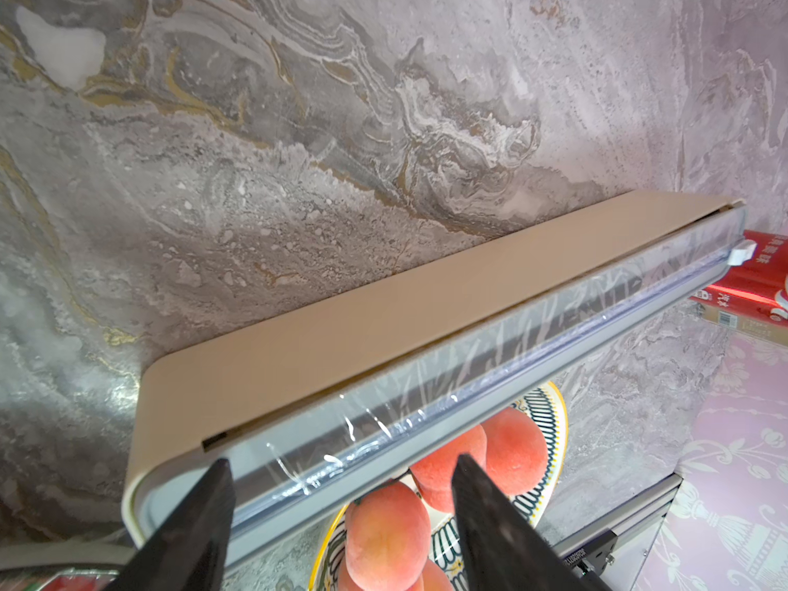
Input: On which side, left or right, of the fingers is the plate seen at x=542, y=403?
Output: right
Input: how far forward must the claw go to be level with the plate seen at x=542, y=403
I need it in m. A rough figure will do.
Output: 0.12
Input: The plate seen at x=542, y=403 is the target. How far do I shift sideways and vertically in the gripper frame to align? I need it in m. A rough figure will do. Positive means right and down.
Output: [0.14, 0.09]
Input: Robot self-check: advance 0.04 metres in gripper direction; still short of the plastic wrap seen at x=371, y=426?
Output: No
